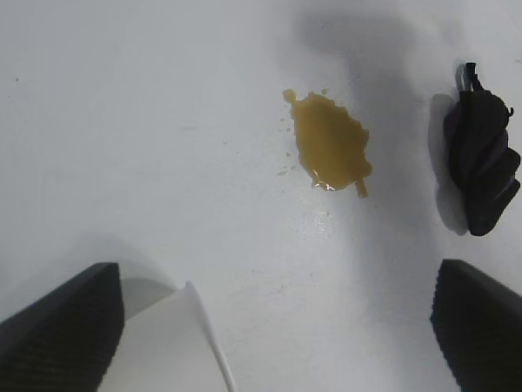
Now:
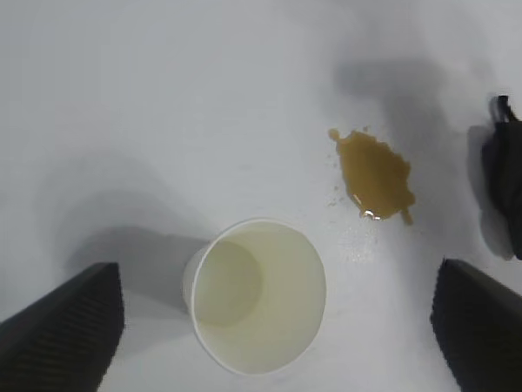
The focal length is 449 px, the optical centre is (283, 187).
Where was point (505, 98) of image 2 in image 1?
[473, 65]
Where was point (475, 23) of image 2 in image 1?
out of view
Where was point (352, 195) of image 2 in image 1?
[306, 164]
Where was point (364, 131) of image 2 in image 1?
[323, 93]
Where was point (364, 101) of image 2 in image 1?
[324, 60]
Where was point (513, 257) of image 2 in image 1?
[467, 232]
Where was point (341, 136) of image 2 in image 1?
[297, 98]
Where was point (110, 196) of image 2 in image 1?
[22, 155]
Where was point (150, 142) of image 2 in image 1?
[73, 93]
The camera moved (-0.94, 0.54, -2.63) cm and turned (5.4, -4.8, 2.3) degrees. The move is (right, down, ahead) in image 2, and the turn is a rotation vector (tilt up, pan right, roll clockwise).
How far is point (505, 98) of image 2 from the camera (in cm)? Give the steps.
In image 1: (473, 65)
Lens distortion: small
Corrected for the turn = (473, 65) rotated by (-5.4, 4.8, -2.3) degrees = (510, 97)
Parallax in x = 510 - 505 = 5 px, too small to triangulate
Depth ≈ 34.5 cm
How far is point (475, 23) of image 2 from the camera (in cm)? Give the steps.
In image 1: out of view, so can't triangulate
Depth ≈ 36.1 cm
